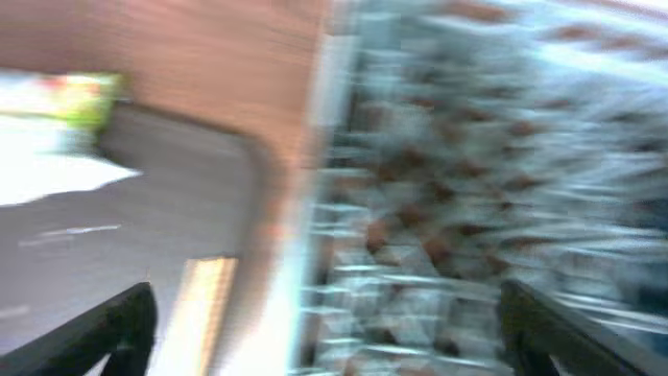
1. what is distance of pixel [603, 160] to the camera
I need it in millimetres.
291
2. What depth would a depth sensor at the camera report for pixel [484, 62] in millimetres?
302
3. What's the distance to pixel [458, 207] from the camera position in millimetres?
292
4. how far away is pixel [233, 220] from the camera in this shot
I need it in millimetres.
290
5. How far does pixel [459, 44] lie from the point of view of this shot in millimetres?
297
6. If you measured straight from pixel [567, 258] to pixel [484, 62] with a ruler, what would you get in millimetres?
183
